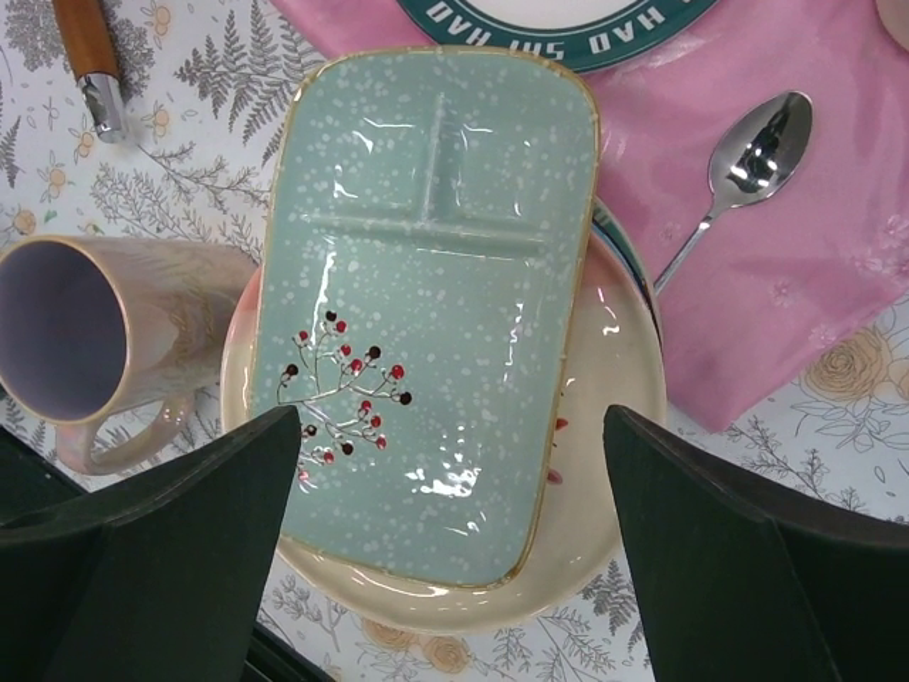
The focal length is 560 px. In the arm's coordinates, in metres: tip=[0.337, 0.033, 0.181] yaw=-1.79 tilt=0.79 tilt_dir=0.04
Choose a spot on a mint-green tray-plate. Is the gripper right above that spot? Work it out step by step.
Mint-green tray-plate: pixel (433, 185)
Where the gripper would land: (499, 373)
Offset right in the image ≈ -0.029 m
Offset up in the image ≈ 0.075 m
Image right, in the arm's axes = (cos(yaw), sin(yaw)) = (cos(-1.79), sin(-1.79)) = (-0.217, -0.976)
Image up, in the arm's axes = (-sin(yaw), cos(yaw)) = (0.976, -0.217)
Move = offset right × image right + offset up × image up = -0.029 × (-0.217, -0.976) + 0.075 × (0.976, -0.217) = (0.079, 0.012) m
Target = tip + move = (0.337, 0.033) + (0.079, 0.012) = (0.416, 0.045) m
Distance to move = √(0.079² + 0.012²) = 0.080 m
Lined up (within 0.02 m)? 0.080 ≥ 0.02, so no
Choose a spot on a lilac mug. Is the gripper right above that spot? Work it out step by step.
Lilac mug: pixel (71, 334)
Where the gripper would land: (499, 373)
Offset right in the image ≈ -0.223 m
Offset up in the image ≈ 0.009 m
Image right, in the arm's axes = (cos(yaw), sin(yaw)) = (cos(-1.79), sin(-1.79)) = (-0.217, -0.976)
Image up, in the arm's axes = (-sin(yaw), cos(yaw)) = (0.976, -0.217)
Move = offset right × image right + offset up × image up = -0.223 × (-0.217, -0.976) + 0.009 × (0.976, -0.217) = (0.057, 0.216) m
Target = tip + move = (0.337, 0.033) + (0.057, 0.216) = (0.394, 0.249) m
Distance to move = √(0.057² + 0.216²) = 0.223 m
Lined up (within 0.02 m)? 0.223 ≥ 0.02, so no
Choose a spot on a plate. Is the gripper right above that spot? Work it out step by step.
Plate: pixel (583, 34)
Where the gripper would land: (499, 373)
Offset right in the image ≈ 0.027 m
Offset up in the image ≈ 0.156 m
Image right, in the arm's axes = (cos(yaw), sin(yaw)) = (cos(-1.79), sin(-1.79)) = (-0.217, -0.976)
Image up, in the arm's axes = (-sin(yaw), cos(yaw)) = (0.976, -0.217)
Move = offset right × image right + offset up × image up = 0.027 × (-0.217, -0.976) + 0.156 × (0.976, -0.217) = (0.146, -0.060) m
Target = tip + move = (0.337, 0.033) + (0.146, -0.060) = (0.483, -0.027) m
Distance to move = √(0.146² + (-0.060)²) = 0.158 m
Lined up (within 0.02 m)? 0.158 ≥ 0.02, so no
